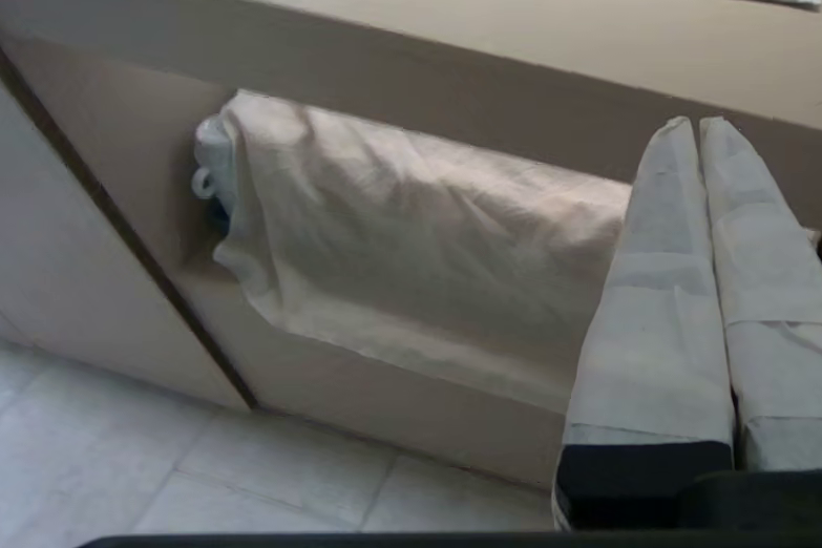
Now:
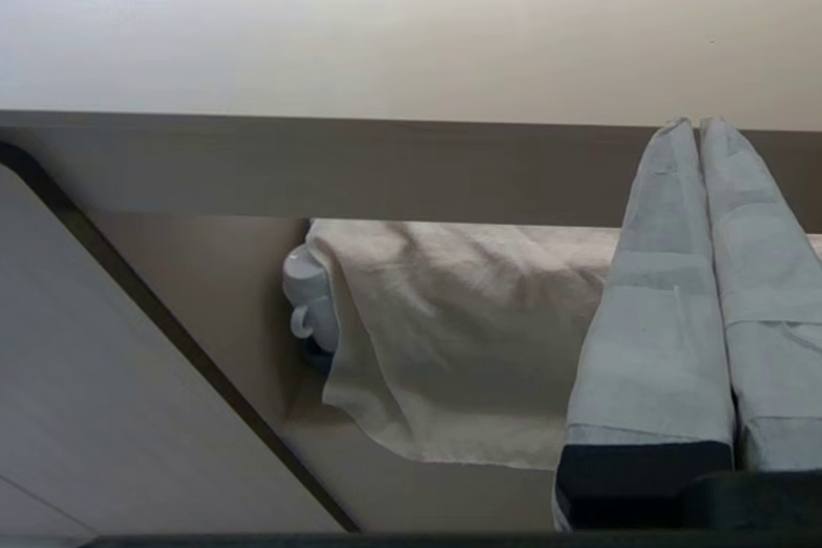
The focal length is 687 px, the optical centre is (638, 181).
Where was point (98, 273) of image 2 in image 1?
[2, 88]
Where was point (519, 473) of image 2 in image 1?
[366, 360]
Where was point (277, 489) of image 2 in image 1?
[173, 332]
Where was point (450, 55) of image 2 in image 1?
out of view
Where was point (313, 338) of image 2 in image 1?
[217, 202]
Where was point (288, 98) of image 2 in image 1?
out of view
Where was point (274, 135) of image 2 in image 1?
out of view
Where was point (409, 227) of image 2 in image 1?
[314, 118]
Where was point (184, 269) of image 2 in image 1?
[88, 105]
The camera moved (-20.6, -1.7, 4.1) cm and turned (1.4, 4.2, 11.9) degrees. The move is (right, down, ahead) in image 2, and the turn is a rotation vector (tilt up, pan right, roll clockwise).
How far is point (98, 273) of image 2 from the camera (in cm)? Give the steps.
Same point in image 1: (2, 88)
Lens distortion: small
Without the rotation = (2, 88) rotated by (-1.4, -4.2, -11.9) degrees = (-102, 247)
Disparity in x = -102 - 98 = -200 px
Pixels from centre = -102 - 638 = -740 px
Depth = (focal length × move right - pixels from centre × move ahead) / disparity = (687 × (-20.6) - (-740) × 4.1) / (-200) = (-14152.2 - (-3034)) / (-200) = -11118.2 / (-200) = 55.6 cm
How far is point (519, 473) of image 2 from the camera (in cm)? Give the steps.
Same point in image 1: (366, 360)
Lens distortion: small
Without the rotation = (366, 360) rotated by (-1.4, -4.2, -11.9) degrees = (351, 443)
Disparity in x = 351 - 519 = -168 px
Pixels from centre = 351 - 638 = -287 px
Depth = (focal length × move right - pixels from centre × move ahead) / disparity = (687 × (-20.6) - (-287) × 4.1) / (-168) = (-14152.2 - (-1176.7)) / (-168) = -12975.5 / (-168) = 77.2 cm
